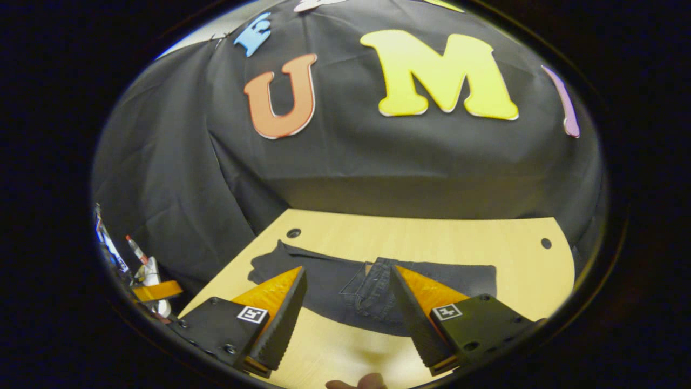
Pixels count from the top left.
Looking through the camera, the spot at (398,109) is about 370 millimeters away.
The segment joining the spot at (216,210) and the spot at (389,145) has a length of 855 millimeters.
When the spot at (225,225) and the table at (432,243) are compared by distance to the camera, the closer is the table at (432,243).
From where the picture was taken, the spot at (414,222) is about 548 millimeters away.
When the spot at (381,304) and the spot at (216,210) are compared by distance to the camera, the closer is the spot at (381,304).
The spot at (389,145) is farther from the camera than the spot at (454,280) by 134 millimeters.
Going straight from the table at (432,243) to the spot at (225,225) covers 941 millimeters.
